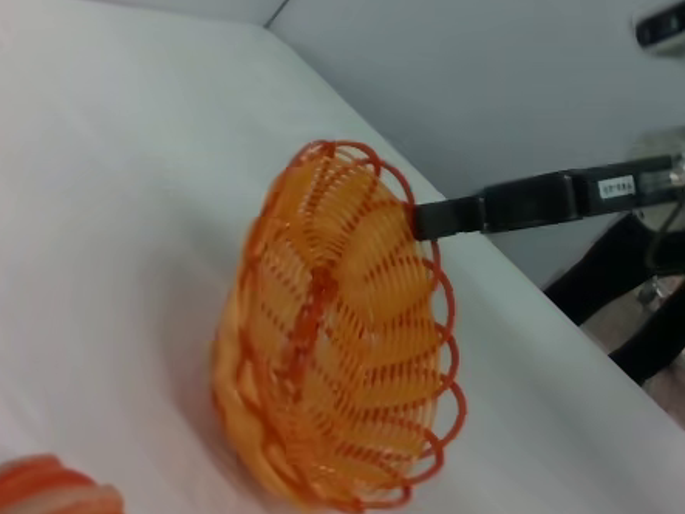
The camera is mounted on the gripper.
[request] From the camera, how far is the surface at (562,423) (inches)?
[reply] About 24.6 inches.
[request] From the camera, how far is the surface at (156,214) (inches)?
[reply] About 18.5 inches.
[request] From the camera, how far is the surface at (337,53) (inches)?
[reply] About 33.4 inches.
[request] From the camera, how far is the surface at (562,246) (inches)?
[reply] About 33.2 inches.
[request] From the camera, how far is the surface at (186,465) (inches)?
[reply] About 13.8 inches.
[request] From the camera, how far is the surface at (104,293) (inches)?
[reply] About 15.5 inches.
